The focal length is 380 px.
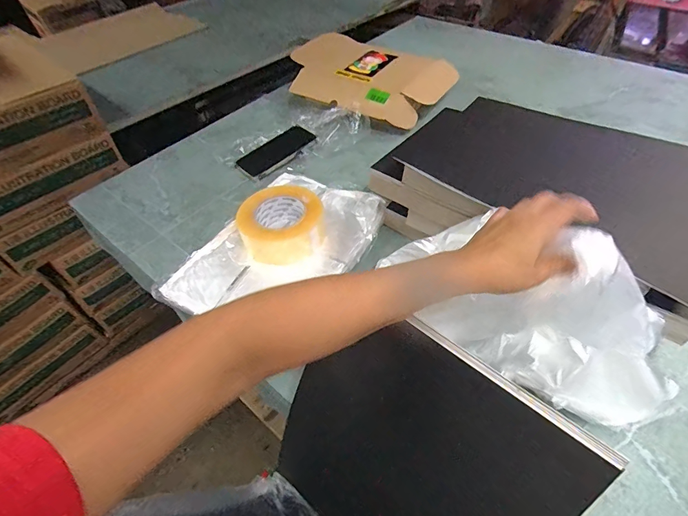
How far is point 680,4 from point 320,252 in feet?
6.191

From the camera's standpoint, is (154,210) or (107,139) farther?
(107,139)

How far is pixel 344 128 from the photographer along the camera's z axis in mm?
806

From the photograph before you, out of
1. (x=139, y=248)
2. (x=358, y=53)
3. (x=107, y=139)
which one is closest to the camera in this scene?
(x=139, y=248)

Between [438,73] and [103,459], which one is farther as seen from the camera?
[438,73]

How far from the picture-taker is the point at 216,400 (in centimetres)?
26.3

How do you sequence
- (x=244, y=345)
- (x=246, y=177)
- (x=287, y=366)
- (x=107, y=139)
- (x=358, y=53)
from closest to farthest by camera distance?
1. (x=244, y=345)
2. (x=287, y=366)
3. (x=246, y=177)
4. (x=358, y=53)
5. (x=107, y=139)

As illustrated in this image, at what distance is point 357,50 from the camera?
0.953 metres

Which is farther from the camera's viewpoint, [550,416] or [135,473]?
[550,416]

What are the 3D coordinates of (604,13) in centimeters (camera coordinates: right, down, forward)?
(115.1, -107.6, 170.3)

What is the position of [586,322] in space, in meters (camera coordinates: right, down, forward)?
(0.236, 0.063, 0.369)

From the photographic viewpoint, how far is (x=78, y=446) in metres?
0.204

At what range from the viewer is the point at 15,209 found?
1.094 m

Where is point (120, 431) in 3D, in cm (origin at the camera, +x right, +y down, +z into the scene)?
(-12.9, 10.1, 21.7)

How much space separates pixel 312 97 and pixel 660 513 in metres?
0.926

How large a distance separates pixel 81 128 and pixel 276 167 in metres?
0.779

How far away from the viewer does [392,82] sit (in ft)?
2.762

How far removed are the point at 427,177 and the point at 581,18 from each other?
187.6 cm

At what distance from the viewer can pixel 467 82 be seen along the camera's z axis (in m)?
0.929

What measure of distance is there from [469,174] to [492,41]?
2.061 feet

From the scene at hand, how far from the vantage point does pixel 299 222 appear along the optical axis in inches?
23.54

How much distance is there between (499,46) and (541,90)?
208 mm

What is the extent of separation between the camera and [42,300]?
4.104ft
